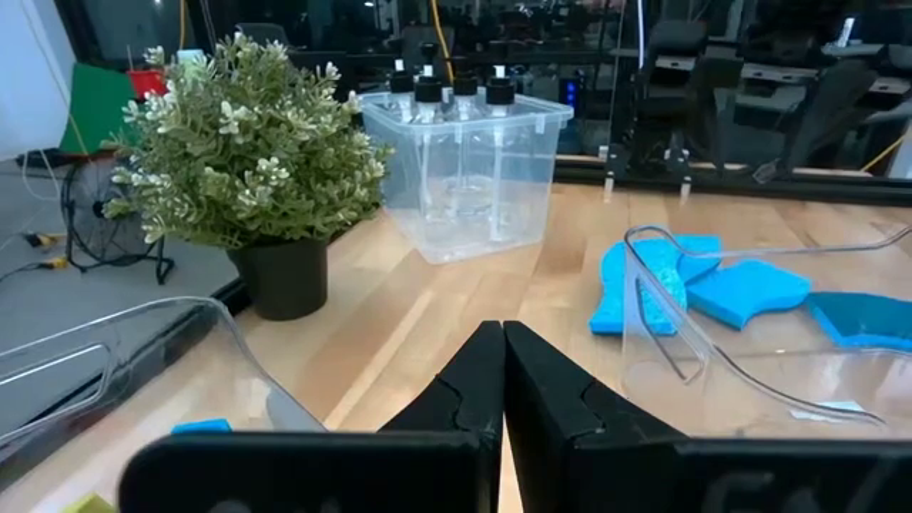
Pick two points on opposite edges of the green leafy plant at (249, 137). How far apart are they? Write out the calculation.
Real size ≈ 14.5 cm
Opposite edges: (241, 247), (256, 45)
Apparent size = √((256 − 241)² + (247 − 45)²) = 203 px
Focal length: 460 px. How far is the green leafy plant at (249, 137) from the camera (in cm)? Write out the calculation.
Distance = focal length × real size / apparent size = 460 × 14.5 / 203 = 32.9 cm
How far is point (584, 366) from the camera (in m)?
0.342
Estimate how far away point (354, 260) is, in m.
0.508
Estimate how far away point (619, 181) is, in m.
0.704
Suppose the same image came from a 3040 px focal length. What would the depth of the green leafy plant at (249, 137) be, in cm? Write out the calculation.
Distance = focal length × real size / apparent size = 3040 × 14.5 / 203 = 217.1 cm
